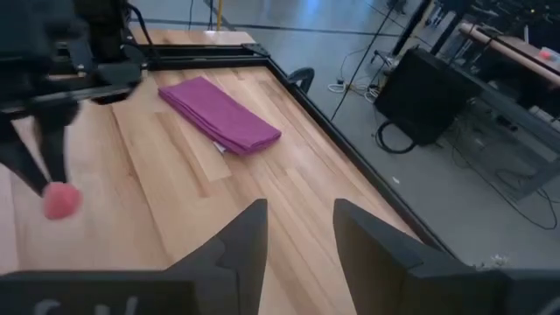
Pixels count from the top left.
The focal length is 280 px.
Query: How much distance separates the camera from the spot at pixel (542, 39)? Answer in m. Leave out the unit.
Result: 2.3
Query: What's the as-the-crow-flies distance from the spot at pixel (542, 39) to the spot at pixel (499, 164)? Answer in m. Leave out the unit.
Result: 1.1
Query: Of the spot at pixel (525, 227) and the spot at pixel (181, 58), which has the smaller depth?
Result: spot at pixel (181, 58)
